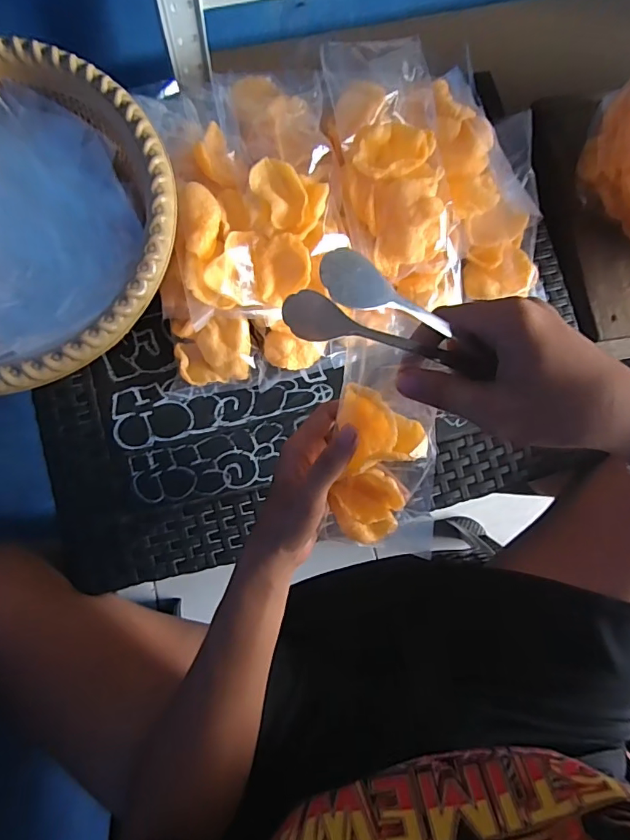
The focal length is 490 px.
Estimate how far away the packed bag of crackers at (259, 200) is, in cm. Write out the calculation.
Opposite edges: (218, 80), (271, 325)
Actual size ~ 20.8 cm
Apparent size = sqrt((271 - 218)**2 + (325 - 80)**2) = 251 px
Depth = focal length * actual size / apparent size = 490 * 20.8 / 251 = 40.6 cm
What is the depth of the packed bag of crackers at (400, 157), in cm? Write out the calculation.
Opposite edges: (382, 40), (423, 307)
Actual size ~ 23.3 cm
Apparent size = sqrt((423 - 382)**2 + (307 - 40)**2) = 270 px
Depth = focal length * actual size / apparent size = 490 * 23.3 / 270 = 42.3 cm
